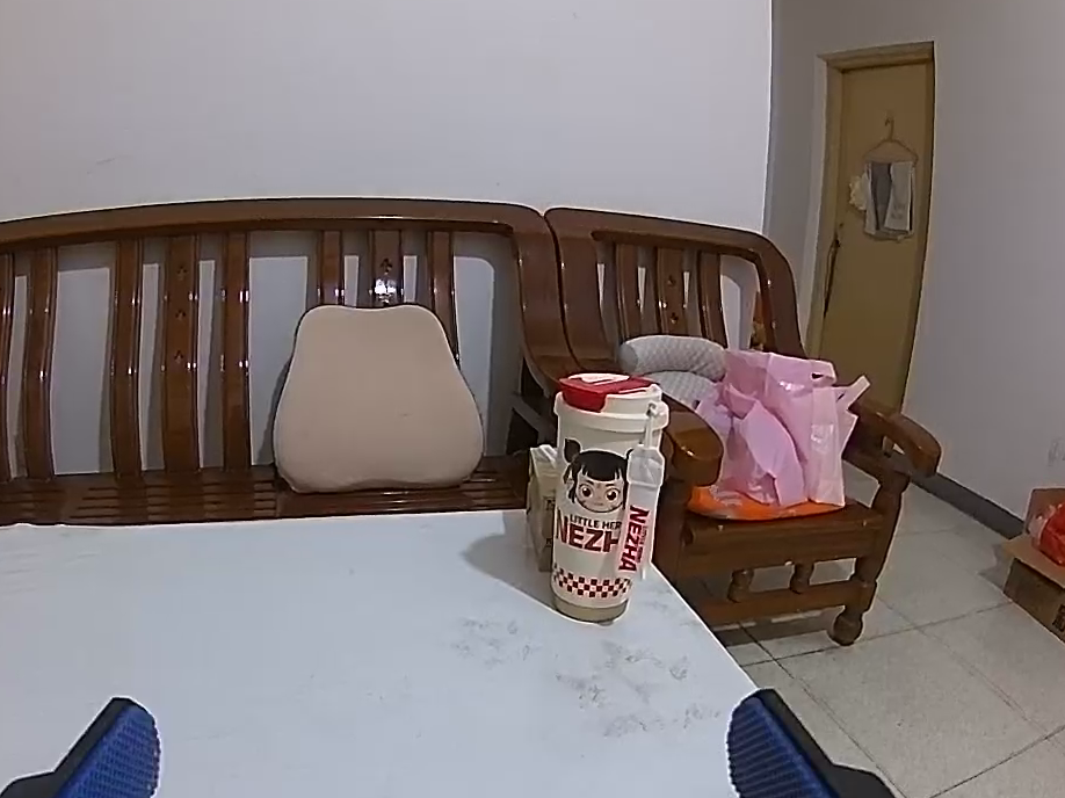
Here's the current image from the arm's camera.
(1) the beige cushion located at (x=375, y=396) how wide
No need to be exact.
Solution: Roughly 0.4 metres.
